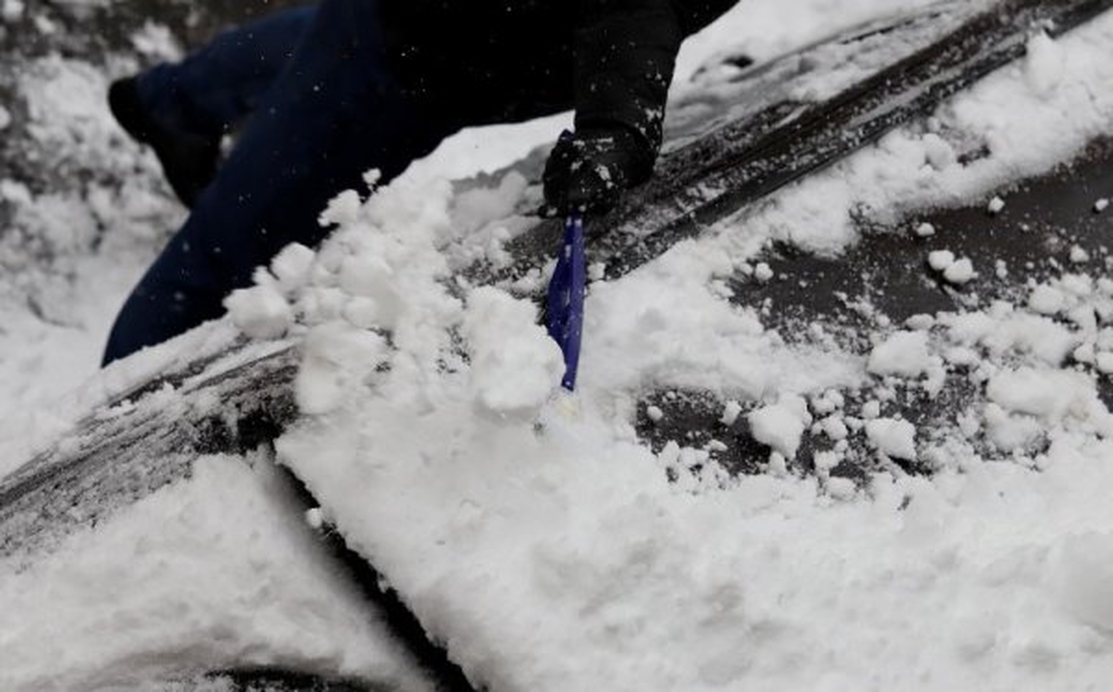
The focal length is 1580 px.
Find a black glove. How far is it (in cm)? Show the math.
Pixel: (594, 169)
Endpoints: (546, 195), (646, 143)
Apparent span = √((646 - 546)² + (195 - 143)²) = 113 px
True span ≈ 11.3 cm
Depth = focal length × true span / apparent span = 1580 × 11.3 / 113 = 158.0 cm
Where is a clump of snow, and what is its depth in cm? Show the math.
Pixel: (509, 355)
Endpoints: (485, 288), (533, 418)
Apparent span = √((533 - 485)² + (418 - 288)²) = 139 px
True span ≈ 12.3 cm
Depth = focal length × true span / apparent span = 1580 × 12.3 / 139 = 139.8 cm
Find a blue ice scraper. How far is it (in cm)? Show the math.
Pixel: (568, 297)
Endpoints: (566, 388), (574, 214)
Apparent span = √((574 - 566)² + (388 - 214)²) = 174 px
True span ≈ 17.1 cm
Depth = focal length × true span / apparent span = 1580 × 17.1 / 174 = 155.3 cm
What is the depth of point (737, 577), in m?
1.381
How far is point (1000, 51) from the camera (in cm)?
191.1
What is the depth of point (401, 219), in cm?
154.8
